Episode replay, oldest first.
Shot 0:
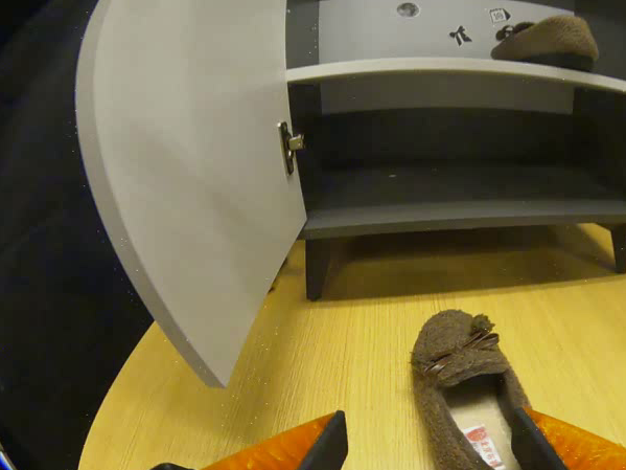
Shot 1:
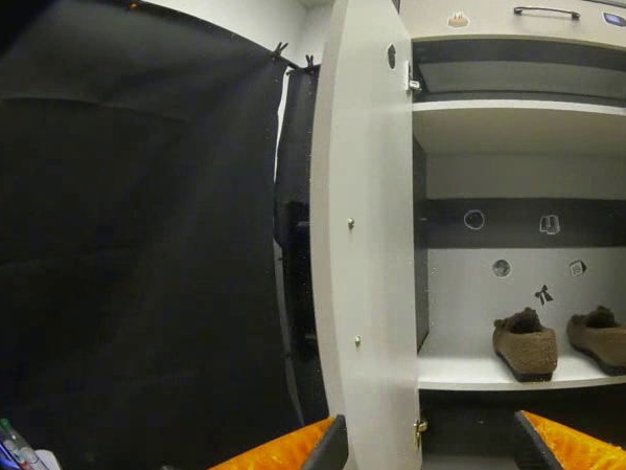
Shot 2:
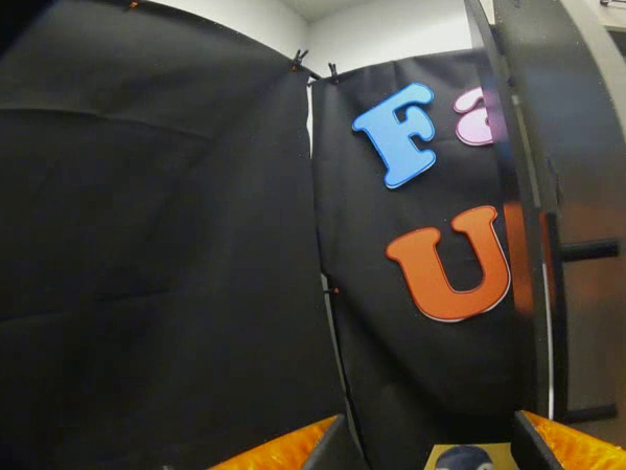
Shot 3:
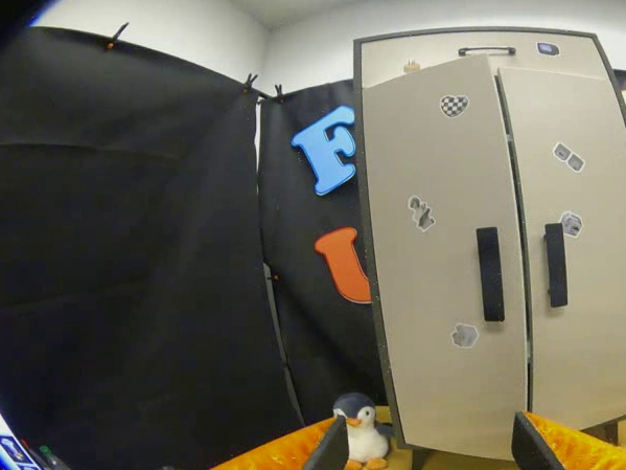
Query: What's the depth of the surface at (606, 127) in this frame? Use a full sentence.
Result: The camera sees the surface at (606, 127) at a depth of 37.3 cm.
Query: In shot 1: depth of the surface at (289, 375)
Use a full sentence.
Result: The image puts the surface at (289, 375) at a depth of 116.2 cm.
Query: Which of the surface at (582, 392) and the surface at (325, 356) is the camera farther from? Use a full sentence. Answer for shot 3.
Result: Between the surface at (582, 392) and the surface at (325, 356), the greater distance from the camera belongs to the surface at (325, 356).
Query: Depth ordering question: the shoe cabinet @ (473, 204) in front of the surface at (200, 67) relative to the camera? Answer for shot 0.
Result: No
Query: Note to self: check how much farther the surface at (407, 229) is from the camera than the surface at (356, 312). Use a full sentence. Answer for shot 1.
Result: Relative to the surface at (356, 312), the surface at (407, 229) is further back by 15.5 cm.
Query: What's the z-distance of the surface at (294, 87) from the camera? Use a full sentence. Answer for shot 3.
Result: From where the picture was taken, the surface at (294, 87) is about 133.8 cm away.
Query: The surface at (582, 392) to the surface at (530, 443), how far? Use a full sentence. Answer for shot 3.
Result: A straight line from the surface at (582, 392) to the surface at (530, 443) would be 48.7 cm long.
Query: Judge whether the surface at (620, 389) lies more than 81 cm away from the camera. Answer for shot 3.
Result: No
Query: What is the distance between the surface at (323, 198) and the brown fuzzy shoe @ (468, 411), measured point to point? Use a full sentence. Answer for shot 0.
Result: The actual distance between the surface at (323, 198) and the brown fuzzy shoe @ (468, 411) is close to 35.2 cm.
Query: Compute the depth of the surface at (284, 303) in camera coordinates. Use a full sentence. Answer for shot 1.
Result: The depth of the surface at (284, 303) is 117.9 cm.
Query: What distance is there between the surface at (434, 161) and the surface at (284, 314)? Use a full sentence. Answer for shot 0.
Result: Measured in 3D, the distance from the surface at (434, 161) to the surface at (284, 314) is 38.0 cm.
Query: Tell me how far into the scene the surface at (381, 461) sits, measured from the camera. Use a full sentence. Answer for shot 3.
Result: The distance from the camera to the surface at (381, 461) comes out to 62.9 cm.
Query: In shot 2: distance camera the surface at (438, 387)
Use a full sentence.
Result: Looking through the camera, the surface at (438, 387) is about 86.7 cm away.
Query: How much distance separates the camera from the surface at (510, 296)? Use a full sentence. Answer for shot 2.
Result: The image puts the surface at (510, 296) at a depth of 77.9 cm.
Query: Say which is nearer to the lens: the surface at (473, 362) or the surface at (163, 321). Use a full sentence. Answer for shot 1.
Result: Looking at the surface at (473, 362) and the surface at (163, 321), what sits nearer the lens is the surface at (473, 362).
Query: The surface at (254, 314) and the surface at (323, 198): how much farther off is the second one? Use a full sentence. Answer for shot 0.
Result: The difference in camera distance, the surface at (323, 198) minus the surface at (254, 314), is 21.7 cm.
